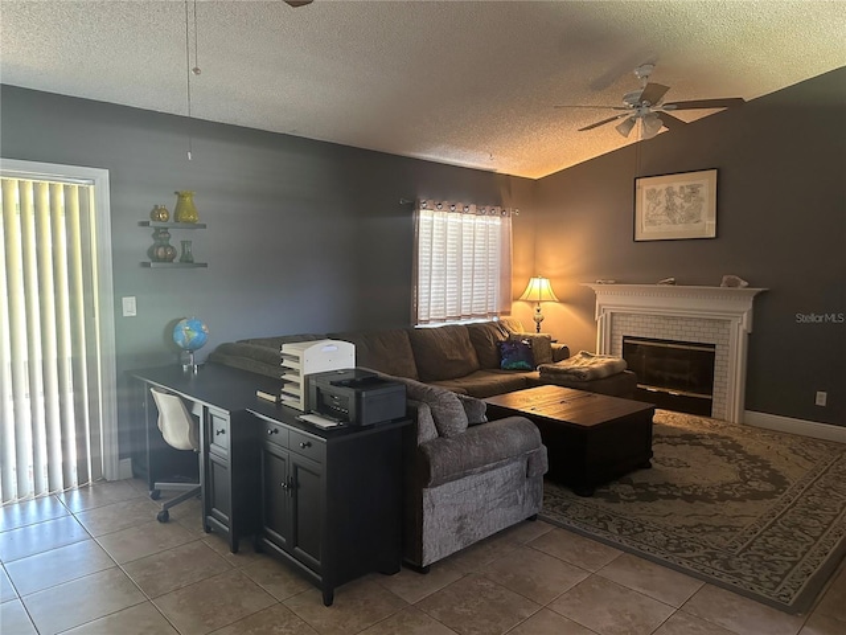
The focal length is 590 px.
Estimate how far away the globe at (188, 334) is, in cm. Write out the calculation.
Opposite edges: (172, 334), (208, 334)
Real size ≈ 25.6 cm
Size in pixels = 208 − 172 = 36 px
Distance = focal length × real size / size in pixels = 590 × 25.6 / 36 = 419.6 cm
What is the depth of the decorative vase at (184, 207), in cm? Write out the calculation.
Opposite edges: (186, 190), (186, 223)
Real size ≈ 22.8 cm
Size in pixels = 223 − 190 = 33 px
Distance = focal length × real size / size in pixels = 590 × 22.8 / 33 = 407.6 cm
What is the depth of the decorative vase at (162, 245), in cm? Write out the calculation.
Opposite edges: (161, 227), (161, 263)
Real size ≈ 24.3 cm
Size in pixels = 263 − 227 = 36 px
Distance = focal length × real size / size in pixels = 590 × 24.3 / 36 = 398.2 cm
